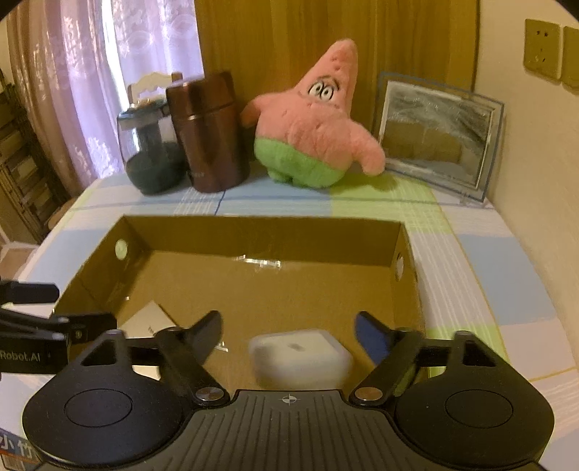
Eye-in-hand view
(1) Check which of the surface at column 216, row 226 and the surface at column 405, row 376 is farther from the camera.
Solution: the surface at column 216, row 226
(2) Give me the direct distance from the surface at column 216, row 226 to the surface at column 199, row 32.
Solution: 353 mm
(3) How far away from the viewer does the surface at column 382, row 336 sit?
Solution: 100 mm
(4) Need depth of the surface at column 237, row 341 from the camera.
Solution: 238 mm
(5) Length of the straight line joining the surface at column 405, row 376 and the surface at column 382, row 336?
Solution: 34 mm
(6) How far into the scene is the surface at column 126, row 274, counting from the camera?
Solution: 301 mm
(7) How far into the scene is the surface at column 199, row 32, counting from the camera?
Solution: 330 mm
(8) depth of the surface at column 202, row 82
Solution: 323 mm
